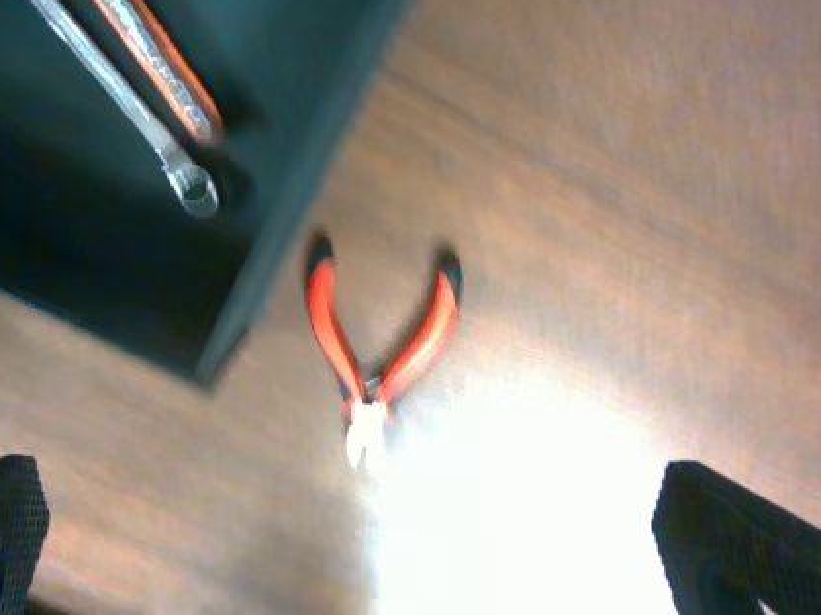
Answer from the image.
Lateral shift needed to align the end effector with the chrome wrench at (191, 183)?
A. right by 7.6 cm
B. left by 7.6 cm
B.
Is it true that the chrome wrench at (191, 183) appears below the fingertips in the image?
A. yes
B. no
B.
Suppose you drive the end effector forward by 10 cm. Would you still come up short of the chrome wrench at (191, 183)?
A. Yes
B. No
A.
